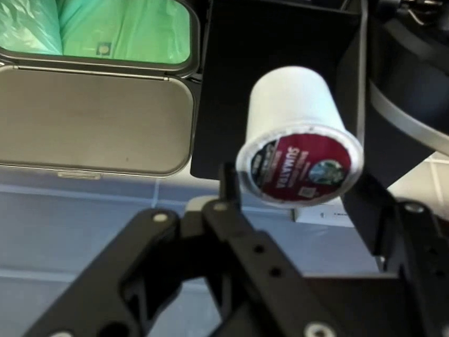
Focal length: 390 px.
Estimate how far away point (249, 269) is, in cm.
8.8
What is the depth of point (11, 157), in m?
0.41
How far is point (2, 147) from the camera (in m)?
0.41
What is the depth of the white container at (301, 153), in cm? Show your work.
Actual size ~ 4.5 cm
Edge pixels: (237, 171), (339, 114)
Apparent size = sqrt((339 - 237)**2 + (171 - 114)**2) = 117 px
Depth = focal length * actual size / apparent size = 390 * 4.5 / 117 = 15.0 cm
